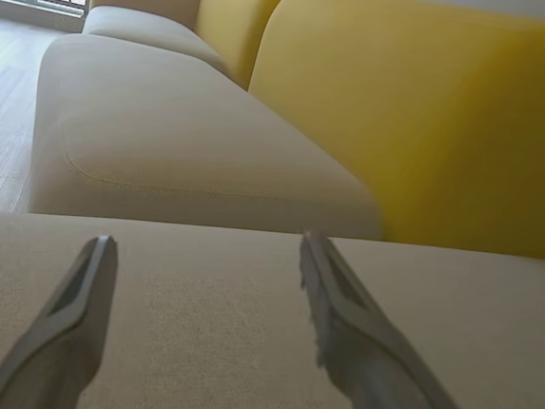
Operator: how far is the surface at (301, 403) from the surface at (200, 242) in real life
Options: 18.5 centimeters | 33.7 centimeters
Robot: 18.5 centimeters
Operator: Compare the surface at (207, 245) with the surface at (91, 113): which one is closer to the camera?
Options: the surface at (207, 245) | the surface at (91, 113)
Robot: the surface at (207, 245)
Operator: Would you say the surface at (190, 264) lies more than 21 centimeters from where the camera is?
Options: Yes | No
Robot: Yes
